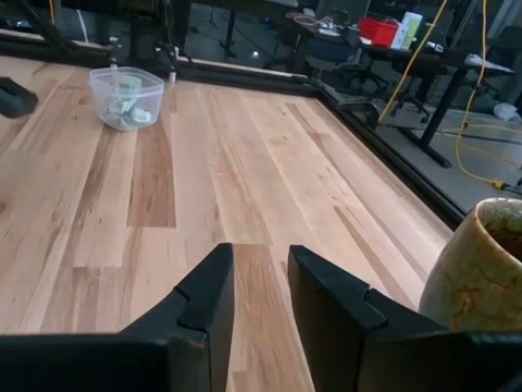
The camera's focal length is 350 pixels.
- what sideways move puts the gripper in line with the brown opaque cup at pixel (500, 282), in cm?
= right 12.5
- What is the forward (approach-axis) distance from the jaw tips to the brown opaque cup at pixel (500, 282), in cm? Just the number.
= 5.5
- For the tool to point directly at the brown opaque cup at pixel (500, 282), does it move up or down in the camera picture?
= down
